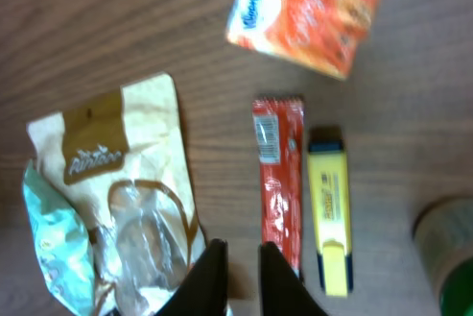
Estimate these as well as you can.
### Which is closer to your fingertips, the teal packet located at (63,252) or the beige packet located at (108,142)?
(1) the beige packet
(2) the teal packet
(1)

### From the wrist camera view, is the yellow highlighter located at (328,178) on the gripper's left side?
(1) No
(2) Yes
(1)

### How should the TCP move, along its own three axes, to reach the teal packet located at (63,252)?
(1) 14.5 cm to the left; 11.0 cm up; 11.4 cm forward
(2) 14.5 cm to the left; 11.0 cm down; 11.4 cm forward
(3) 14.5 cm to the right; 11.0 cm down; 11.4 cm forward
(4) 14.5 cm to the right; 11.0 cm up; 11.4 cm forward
(2)

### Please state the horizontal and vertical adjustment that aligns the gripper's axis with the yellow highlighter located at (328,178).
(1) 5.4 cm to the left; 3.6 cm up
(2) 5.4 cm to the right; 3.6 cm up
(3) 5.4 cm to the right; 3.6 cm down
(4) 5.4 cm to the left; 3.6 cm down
(3)

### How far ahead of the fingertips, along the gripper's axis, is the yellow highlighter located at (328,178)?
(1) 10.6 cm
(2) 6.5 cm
(1)

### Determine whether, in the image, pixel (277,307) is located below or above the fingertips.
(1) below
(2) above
(1)

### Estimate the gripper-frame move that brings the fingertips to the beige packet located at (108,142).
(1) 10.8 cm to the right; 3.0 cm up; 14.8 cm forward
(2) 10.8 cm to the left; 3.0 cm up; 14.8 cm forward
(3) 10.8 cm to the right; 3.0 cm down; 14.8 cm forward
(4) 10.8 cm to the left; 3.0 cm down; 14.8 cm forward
(4)

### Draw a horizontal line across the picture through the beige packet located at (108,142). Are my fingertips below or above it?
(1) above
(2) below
(2)

